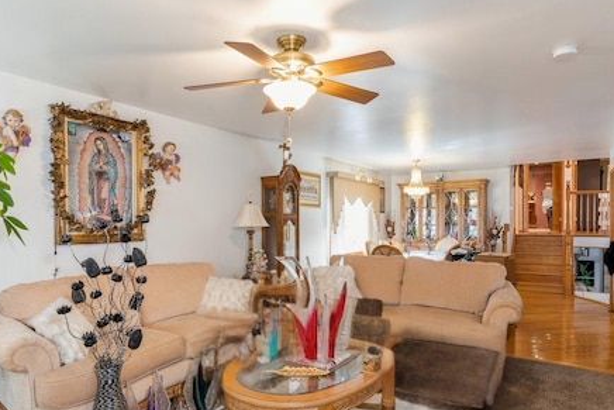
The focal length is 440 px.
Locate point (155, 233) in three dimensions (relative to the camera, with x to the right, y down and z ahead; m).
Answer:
(-1.42, 0.27, 4.02)

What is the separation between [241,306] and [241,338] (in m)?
0.69

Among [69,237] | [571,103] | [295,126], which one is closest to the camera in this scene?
[69,237]

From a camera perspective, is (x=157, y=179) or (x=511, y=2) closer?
(x=511, y=2)

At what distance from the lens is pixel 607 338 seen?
467 cm

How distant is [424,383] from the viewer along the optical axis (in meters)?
3.00

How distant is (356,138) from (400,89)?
77.7 inches

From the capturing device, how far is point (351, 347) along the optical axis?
285cm

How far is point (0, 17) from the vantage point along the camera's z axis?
2145 millimetres

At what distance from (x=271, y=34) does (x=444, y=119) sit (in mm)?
2455

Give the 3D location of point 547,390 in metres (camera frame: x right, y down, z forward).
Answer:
(1.72, 1.34, 3.22)

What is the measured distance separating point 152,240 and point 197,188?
0.77 metres

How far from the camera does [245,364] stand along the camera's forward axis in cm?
247

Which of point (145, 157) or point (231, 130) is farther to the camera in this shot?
point (231, 130)

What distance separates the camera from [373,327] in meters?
3.15

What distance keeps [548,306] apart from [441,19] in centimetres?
554

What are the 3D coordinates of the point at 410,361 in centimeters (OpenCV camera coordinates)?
(74, 113, 319)

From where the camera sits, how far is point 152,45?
8.20 feet

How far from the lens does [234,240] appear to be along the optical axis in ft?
16.3

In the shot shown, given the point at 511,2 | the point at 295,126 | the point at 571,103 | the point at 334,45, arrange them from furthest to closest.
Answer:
1. the point at 295,126
2. the point at 571,103
3. the point at 334,45
4. the point at 511,2

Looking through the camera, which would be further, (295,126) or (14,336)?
(295,126)

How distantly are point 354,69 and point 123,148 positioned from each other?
2.33 metres

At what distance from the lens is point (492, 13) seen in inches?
86.6
